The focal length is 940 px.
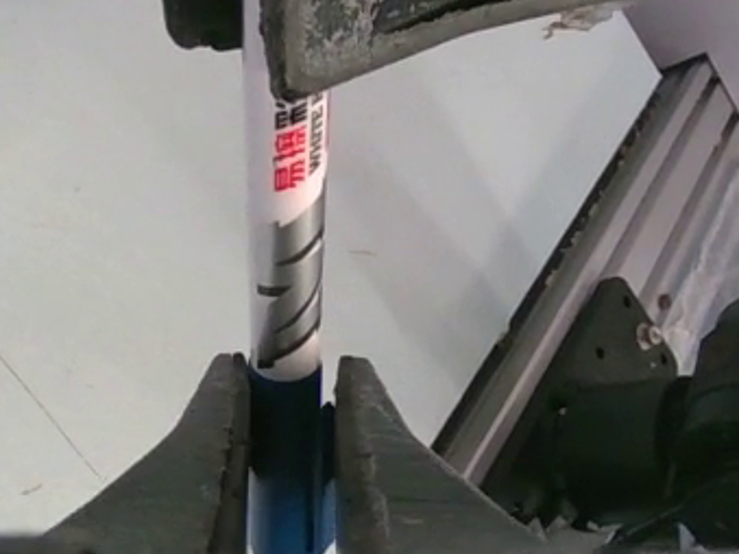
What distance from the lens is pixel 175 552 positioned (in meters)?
0.07

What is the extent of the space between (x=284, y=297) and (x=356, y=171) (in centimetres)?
29.2

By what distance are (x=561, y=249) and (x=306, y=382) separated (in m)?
0.39

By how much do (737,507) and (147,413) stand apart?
211 mm

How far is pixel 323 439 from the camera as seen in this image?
0.13 m

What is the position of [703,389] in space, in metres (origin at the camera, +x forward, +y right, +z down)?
(0.357, 0.124, 0.042)

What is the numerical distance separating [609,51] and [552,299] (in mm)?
176

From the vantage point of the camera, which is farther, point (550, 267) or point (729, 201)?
point (729, 201)

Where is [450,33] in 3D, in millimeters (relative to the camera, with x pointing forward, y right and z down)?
(111, 9, -29)

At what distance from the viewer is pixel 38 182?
0.999 ft

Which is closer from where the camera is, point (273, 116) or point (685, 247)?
point (273, 116)

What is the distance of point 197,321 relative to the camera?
334 millimetres

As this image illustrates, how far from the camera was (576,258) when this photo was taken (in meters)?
0.49

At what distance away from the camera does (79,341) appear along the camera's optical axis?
0.994 ft

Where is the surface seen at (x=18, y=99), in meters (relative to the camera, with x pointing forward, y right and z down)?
(0.305, -0.117, -0.059)

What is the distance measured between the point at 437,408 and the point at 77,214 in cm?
17.7

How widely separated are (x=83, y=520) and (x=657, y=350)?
0.46 m

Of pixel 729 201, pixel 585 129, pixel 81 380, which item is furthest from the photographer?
pixel 729 201

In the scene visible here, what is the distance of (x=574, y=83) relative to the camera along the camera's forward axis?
527 mm

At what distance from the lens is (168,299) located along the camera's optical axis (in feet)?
1.08

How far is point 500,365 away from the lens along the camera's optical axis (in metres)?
0.44

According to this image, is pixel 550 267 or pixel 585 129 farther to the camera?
pixel 585 129

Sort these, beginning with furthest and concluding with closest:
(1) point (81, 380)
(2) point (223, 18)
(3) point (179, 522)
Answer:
(1) point (81, 380)
(2) point (223, 18)
(3) point (179, 522)
